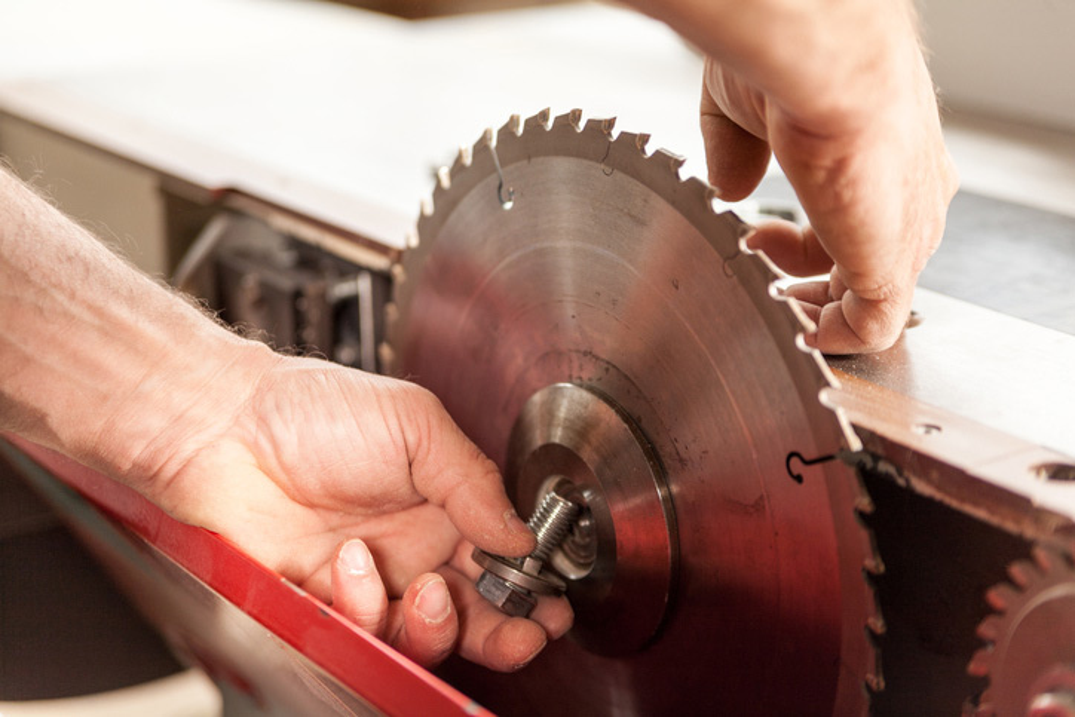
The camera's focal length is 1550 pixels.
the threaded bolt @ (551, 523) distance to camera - 512 millimeters
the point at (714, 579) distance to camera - 474 millimeters
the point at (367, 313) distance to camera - 715 millimeters
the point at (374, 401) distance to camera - 553 millimeters
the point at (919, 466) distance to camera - 432 millimeters
